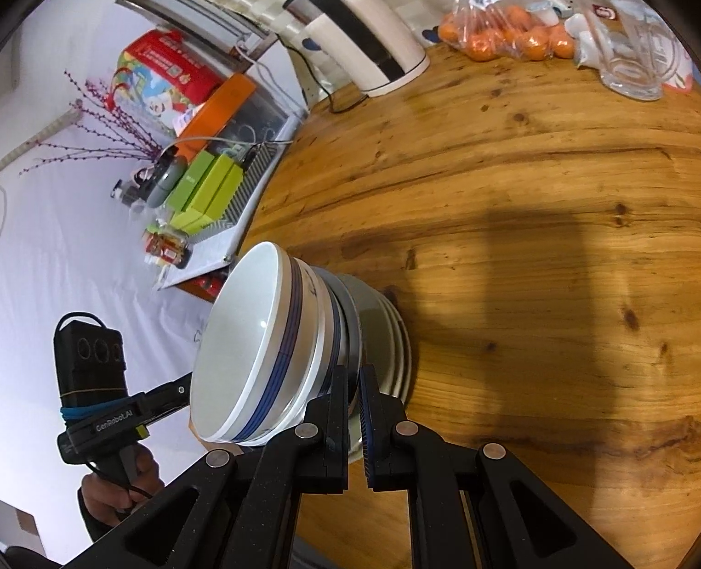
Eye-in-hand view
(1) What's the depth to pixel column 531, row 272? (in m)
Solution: 0.155 m or so.
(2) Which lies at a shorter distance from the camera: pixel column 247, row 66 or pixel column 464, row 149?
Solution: It looks like pixel column 464, row 149 is nearer.
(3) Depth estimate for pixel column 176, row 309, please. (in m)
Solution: 1.036 m from the camera.
